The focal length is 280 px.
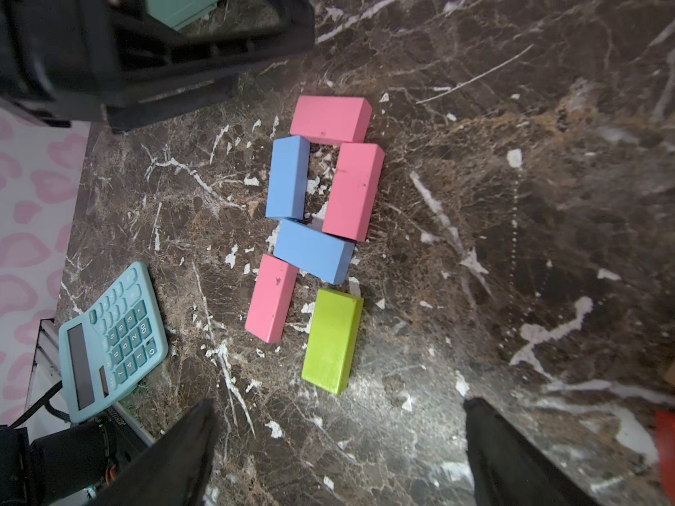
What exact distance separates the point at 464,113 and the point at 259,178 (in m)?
0.17

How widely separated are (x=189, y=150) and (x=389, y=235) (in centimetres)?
26.2

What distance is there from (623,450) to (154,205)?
1.454ft

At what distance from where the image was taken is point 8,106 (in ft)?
0.28

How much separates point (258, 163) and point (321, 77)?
0.09 m

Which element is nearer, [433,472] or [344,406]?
[433,472]

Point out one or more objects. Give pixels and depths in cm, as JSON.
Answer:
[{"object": "building blocks", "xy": [322, 237], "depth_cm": 20.1}]

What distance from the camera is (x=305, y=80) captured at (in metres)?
0.24

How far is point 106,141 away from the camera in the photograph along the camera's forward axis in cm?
44.5

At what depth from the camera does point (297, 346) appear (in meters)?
0.22

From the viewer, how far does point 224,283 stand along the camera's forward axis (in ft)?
0.90

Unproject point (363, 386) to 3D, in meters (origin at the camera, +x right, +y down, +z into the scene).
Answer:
(0.018, 0.084, 0.192)

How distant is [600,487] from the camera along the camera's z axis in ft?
0.42

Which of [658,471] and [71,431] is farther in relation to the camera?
[71,431]

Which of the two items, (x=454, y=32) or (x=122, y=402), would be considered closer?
(x=454, y=32)

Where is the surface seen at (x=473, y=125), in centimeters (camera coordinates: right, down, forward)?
(8.2, -7.1, 17.0)

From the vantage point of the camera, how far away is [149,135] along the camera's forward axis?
376 millimetres

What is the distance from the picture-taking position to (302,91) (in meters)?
0.24
